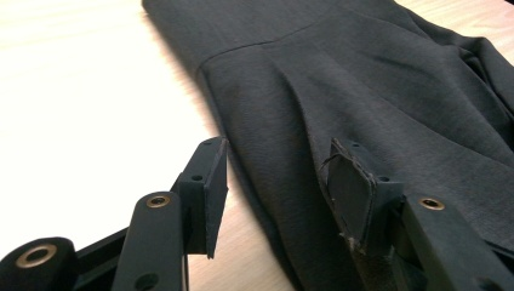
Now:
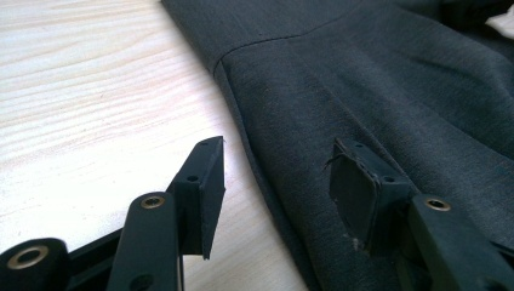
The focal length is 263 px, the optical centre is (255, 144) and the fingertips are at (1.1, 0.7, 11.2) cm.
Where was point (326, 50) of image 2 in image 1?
[297, 55]
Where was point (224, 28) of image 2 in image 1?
[203, 38]
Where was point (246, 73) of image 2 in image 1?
[223, 78]
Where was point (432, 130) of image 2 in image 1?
[391, 121]
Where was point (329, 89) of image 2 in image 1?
[299, 89]
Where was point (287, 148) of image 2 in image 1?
[259, 144]
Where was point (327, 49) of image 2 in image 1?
[298, 54]
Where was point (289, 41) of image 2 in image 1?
[262, 47]
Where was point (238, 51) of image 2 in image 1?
[215, 58]
